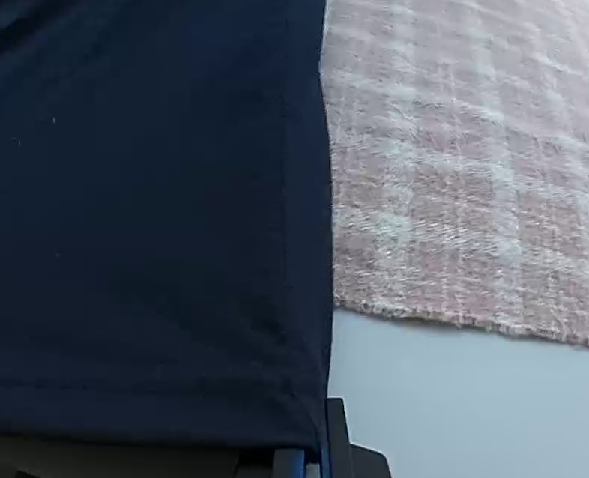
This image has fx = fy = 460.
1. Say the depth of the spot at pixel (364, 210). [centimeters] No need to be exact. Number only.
16
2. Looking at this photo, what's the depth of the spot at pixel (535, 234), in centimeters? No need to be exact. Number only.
16
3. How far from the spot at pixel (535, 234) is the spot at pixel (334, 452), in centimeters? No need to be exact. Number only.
12
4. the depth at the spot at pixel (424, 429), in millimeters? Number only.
121
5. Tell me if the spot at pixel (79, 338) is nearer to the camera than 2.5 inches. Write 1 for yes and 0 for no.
0
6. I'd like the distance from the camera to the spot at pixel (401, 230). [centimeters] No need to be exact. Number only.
16
